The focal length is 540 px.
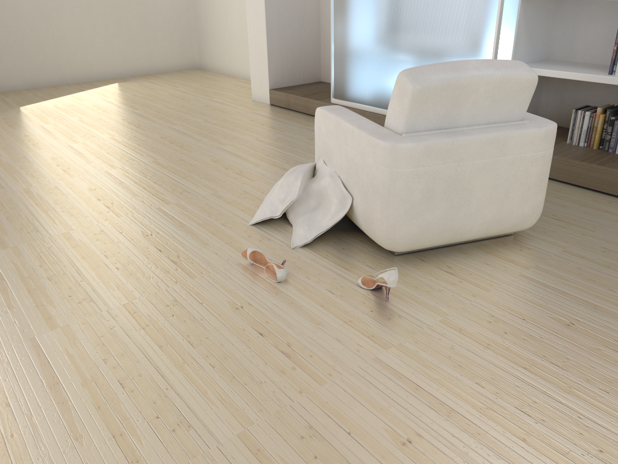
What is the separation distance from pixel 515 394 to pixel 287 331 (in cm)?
81

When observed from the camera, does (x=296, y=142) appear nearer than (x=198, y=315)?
No

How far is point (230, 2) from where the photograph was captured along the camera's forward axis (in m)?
7.08

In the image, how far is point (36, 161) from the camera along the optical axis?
4.05m

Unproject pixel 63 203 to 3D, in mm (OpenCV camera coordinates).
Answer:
(-1483, -170, 3234)

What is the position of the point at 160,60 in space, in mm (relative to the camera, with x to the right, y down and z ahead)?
(-2182, -2529, 7883)

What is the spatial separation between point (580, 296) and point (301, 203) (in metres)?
1.39

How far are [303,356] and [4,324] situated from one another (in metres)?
1.19

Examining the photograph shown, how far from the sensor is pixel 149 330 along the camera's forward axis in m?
2.03

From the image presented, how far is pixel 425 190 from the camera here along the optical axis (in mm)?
2306

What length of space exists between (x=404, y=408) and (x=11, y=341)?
4.74 ft

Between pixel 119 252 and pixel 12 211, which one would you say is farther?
pixel 12 211

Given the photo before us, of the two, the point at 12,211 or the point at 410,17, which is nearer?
the point at 12,211

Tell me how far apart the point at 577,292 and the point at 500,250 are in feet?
1.42

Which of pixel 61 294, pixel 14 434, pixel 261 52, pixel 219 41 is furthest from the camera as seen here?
pixel 219 41

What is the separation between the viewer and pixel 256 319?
208 cm

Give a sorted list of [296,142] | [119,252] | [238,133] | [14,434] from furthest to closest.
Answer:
[238,133] > [296,142] > [119,252] > [14,434]

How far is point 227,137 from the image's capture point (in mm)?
4550

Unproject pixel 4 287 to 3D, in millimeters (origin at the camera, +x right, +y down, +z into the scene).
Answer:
(-1333, 244, 2343)

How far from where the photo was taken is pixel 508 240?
2657mm

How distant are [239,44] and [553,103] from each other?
176 inches

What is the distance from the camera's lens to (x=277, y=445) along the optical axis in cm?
151

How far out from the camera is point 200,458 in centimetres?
148
